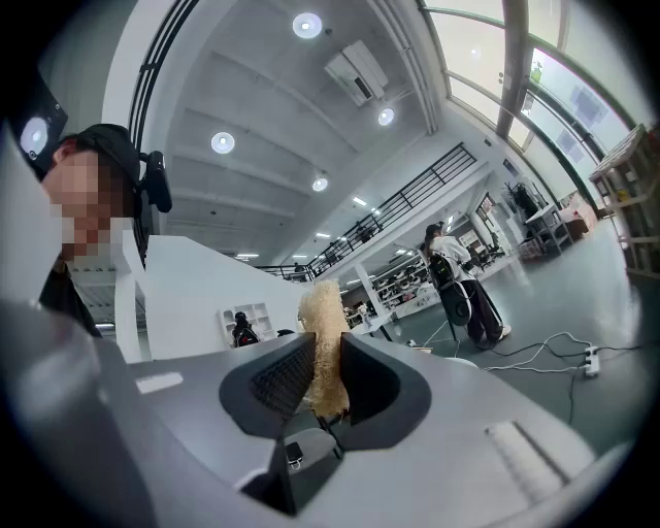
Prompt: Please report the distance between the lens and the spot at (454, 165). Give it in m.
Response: 3.421 m

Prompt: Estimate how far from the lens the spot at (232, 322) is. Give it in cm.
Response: 246.6 cm

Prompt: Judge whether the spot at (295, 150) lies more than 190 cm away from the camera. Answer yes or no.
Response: Yes

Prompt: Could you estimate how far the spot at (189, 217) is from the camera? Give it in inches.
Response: 165.4 in

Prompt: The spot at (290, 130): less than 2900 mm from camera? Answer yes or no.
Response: No

